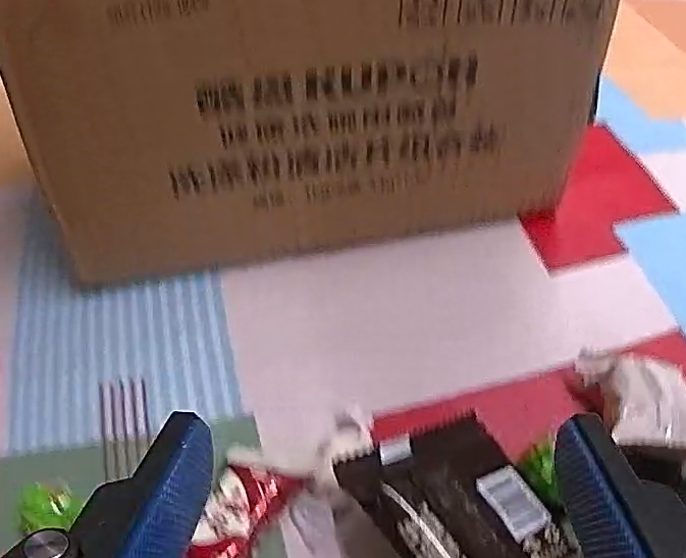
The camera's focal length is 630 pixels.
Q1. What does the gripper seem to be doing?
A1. It seems to be reaching for one of the small wrapped items in front of it.

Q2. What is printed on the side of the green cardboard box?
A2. The cardboard box is brown, not green, and it has dark printed characters on its side.

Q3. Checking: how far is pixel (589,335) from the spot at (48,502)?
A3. 0.22 meters

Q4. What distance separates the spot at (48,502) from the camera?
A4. 0.18 meters

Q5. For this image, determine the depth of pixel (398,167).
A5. 0.25 meters

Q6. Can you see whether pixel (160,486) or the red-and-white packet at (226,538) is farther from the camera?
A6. the red-and-white packet at (226,538)

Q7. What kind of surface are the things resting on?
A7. A surface with a colourful patchwork pattern

